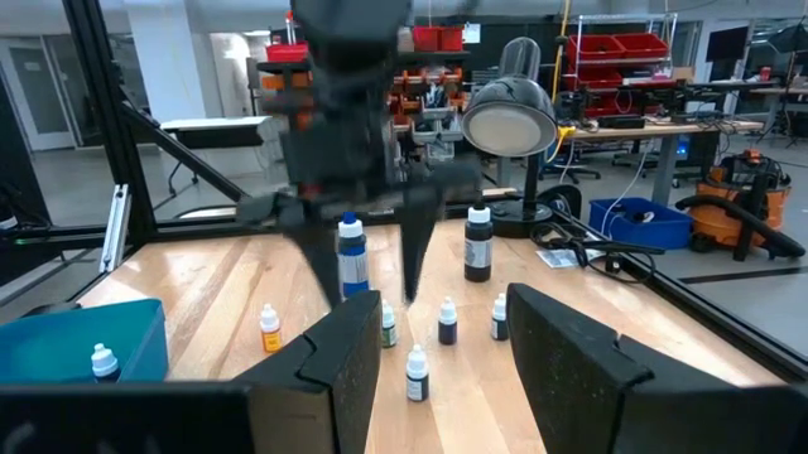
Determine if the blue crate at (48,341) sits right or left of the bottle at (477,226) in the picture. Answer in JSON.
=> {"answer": "left"}
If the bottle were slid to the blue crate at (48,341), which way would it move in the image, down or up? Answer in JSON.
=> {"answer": "down"}
